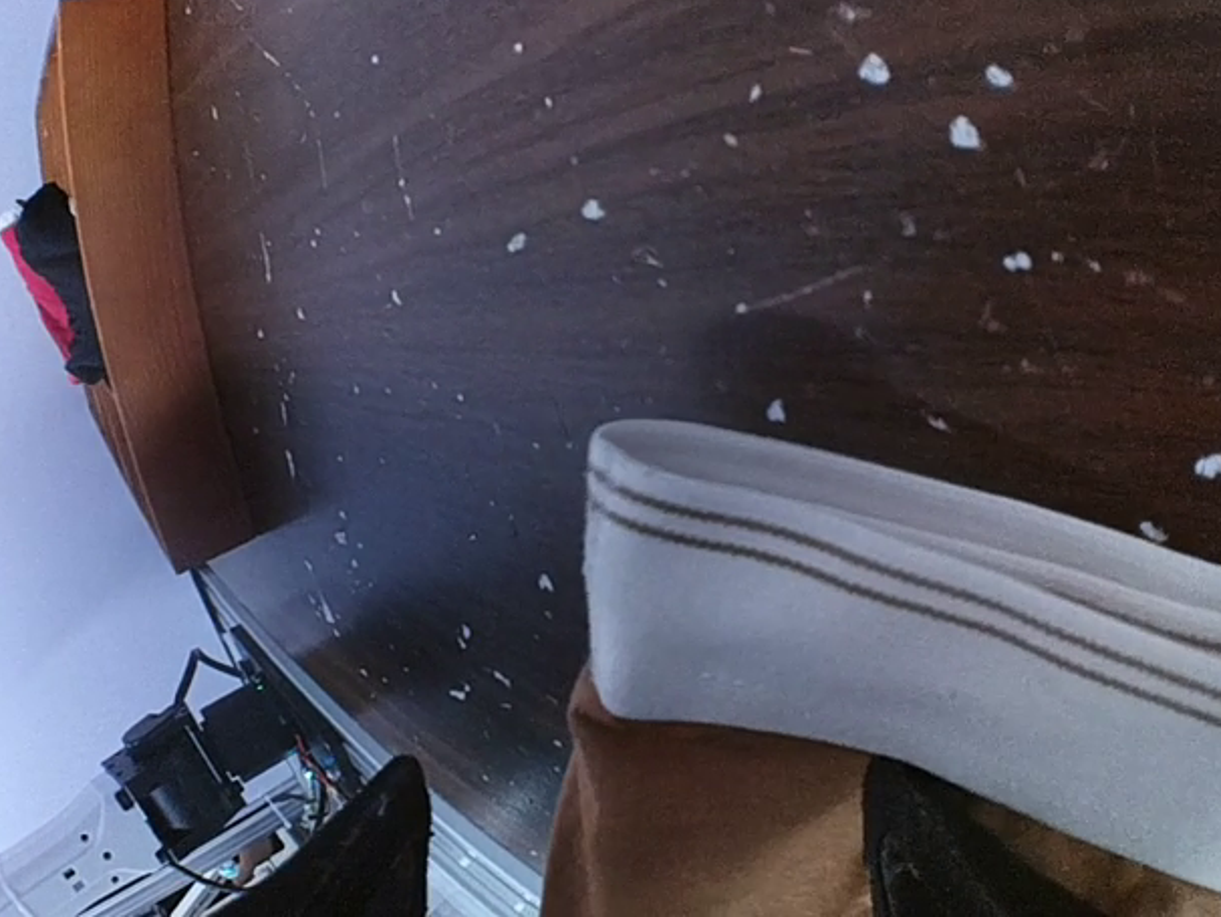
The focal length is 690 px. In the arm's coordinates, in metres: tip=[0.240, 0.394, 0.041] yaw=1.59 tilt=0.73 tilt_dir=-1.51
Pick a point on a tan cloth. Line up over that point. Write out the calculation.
Tan cloth: at (682, 821)
Where the gripper would land: (647, 794)
Offset right in the image ~ 0.005 m
Offset up in the image ~ -0.004 m
Image right, in the arm's axes = (cos(yaw), sin(yaw)) = (cos(1.59), sin(1.59)) = (-0.019, 1.000)
Image up, in the arm's axes = (-sin(yaw), cos(yaw)) = (-1.000, -0.019)
Move = offset right * image right + offset up * image up = 0.005 * (-0.019, 1.000) + (-0.004) * (-1.000, -0.019) = (0.004, 0.005) m
Target = tip + move = (0.240, 0.394) + (0.004, 0.005) = (0.244, 0.399) m
Distance to move = sqrt(0.004**2 + 0.005**2) = 0.006 m
Lined up to begin with (within 0.02 m)? 0.006 < 0.02, so yes
